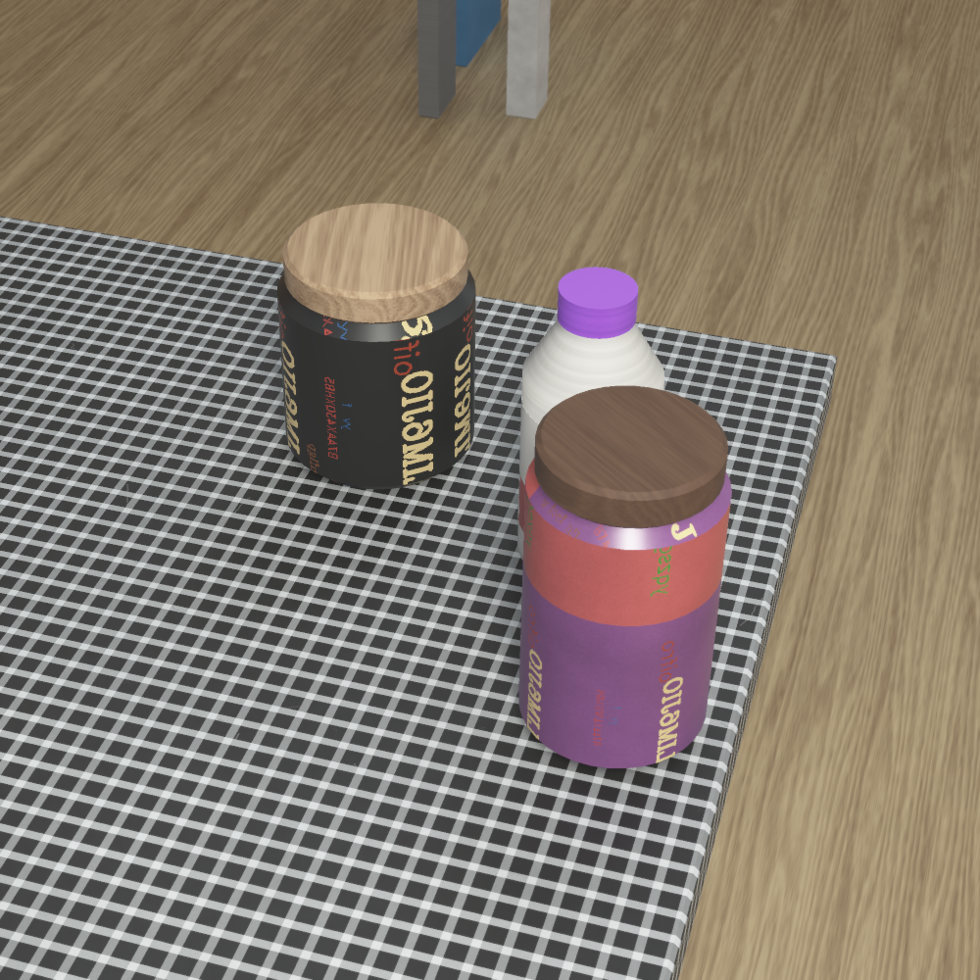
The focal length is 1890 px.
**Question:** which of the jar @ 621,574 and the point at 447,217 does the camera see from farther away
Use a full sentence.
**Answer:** Of the jar @ 621,574 and the point at 447,217, the one sitting further away is the point at 447,217.

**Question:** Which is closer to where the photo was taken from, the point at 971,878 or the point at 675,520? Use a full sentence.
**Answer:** For the point at 971,878 versus the point at 675,520, closer to the camera is the point at 675,520.

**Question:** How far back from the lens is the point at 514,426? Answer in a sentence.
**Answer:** The distance between the camera and the point at 514,426 comes out to 84.9 centimeters.

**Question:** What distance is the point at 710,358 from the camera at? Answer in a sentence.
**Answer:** The distance between the camera and the point at 710,358 comes out to 89.5 centimeters.

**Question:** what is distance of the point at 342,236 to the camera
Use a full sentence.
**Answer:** The range from the camera to the point at 342,236 is 78.4 centimeters.

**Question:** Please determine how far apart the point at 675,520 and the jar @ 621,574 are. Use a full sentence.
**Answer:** The distance from the point at 675,520 to the jar @ 621,574 is 2.6 centimeters.

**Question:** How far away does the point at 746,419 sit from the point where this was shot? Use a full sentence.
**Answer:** In this image, the depth of the point at 746,419 is roughly 85.5 centimeters.

